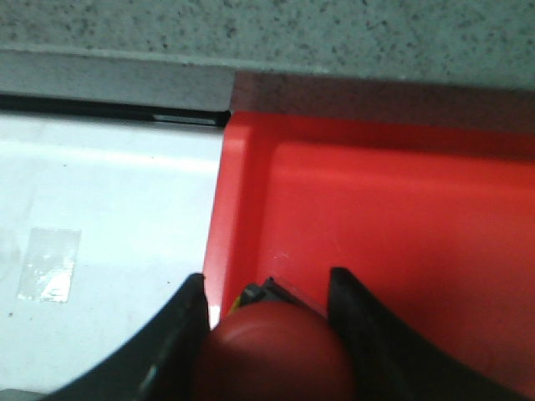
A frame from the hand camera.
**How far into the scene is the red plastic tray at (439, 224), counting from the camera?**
0.228 metres

